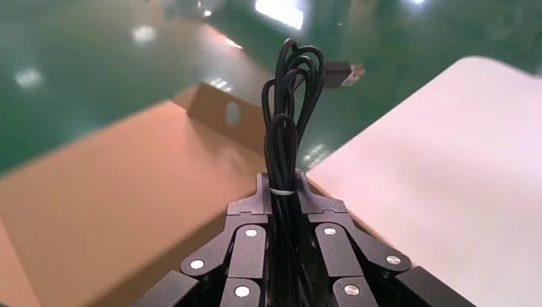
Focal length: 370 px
So how far away from us is the spot at pixel (447, 278) in this picture? No need to be exact.
13 in
So how far away from us is the spot at pixel (367, 152) in this picture? No need to be exact.
17 in
So how far away from us is the spot at pixel (218, 97) in this picture? No need to be exact.
14 in
